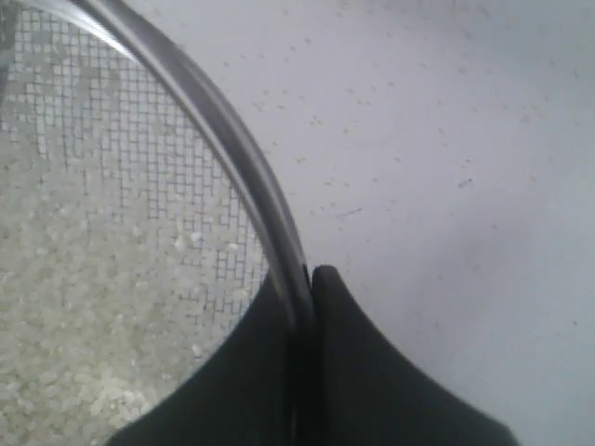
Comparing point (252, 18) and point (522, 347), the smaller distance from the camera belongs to point (252, 18).
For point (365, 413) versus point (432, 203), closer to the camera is point (365, 413).
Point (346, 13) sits 23 cm from the camera.
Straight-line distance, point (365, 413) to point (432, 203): 19 cm.
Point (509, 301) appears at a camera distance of 26 cm.
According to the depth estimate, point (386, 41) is 23 cm from the camera.
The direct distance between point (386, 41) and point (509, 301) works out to 16 cm.
